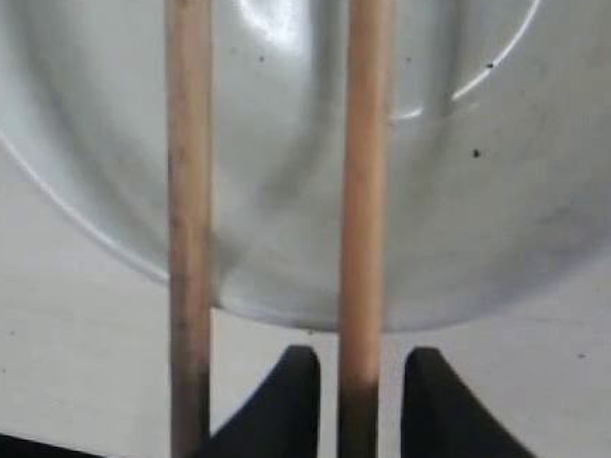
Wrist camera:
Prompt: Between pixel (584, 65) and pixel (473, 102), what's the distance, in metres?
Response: 0.023 metres

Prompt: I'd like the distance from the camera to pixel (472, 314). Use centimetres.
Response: 10.7 centimetres

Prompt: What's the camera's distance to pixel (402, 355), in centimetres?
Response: 16.9 centimetres

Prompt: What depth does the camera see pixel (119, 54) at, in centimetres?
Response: 13.4 centimetres

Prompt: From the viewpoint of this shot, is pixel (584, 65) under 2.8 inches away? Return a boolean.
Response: false

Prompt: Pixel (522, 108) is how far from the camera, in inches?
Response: 5.3 inches

